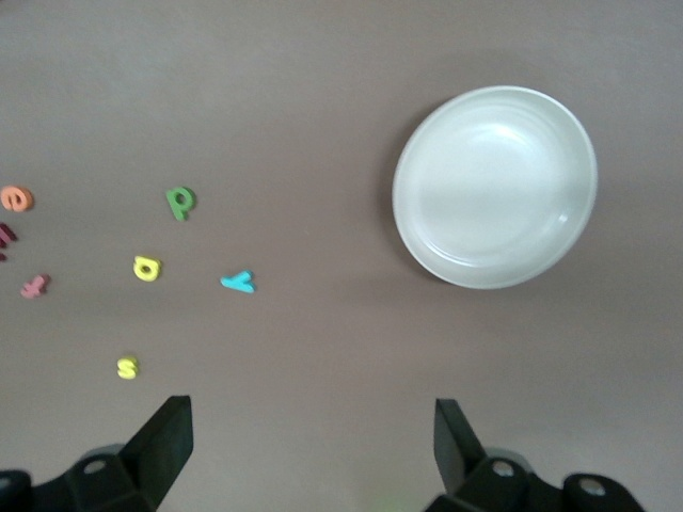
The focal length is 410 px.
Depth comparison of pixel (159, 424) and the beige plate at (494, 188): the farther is the beige plate at (494, 188).
